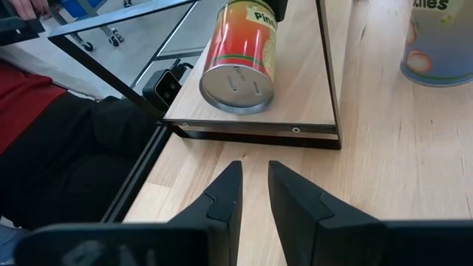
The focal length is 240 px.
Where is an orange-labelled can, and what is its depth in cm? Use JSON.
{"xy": [237, 80], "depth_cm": 22.2}
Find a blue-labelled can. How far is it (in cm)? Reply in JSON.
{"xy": [437, 59], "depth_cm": 21.7}
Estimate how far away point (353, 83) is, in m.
0.28
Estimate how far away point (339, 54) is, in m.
0.25
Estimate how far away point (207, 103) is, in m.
0.28
